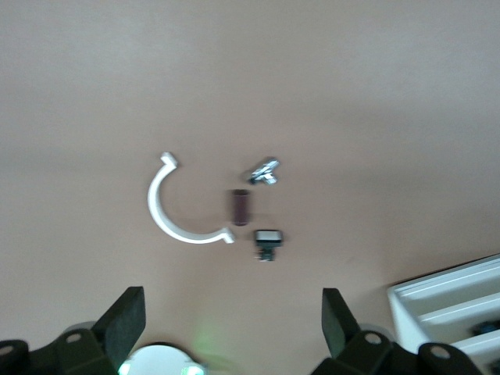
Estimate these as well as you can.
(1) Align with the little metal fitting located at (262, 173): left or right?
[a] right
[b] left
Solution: a
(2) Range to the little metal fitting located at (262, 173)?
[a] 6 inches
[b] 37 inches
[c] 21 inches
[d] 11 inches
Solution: c
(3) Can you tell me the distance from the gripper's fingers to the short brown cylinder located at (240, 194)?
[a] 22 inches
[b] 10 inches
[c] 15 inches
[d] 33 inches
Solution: c
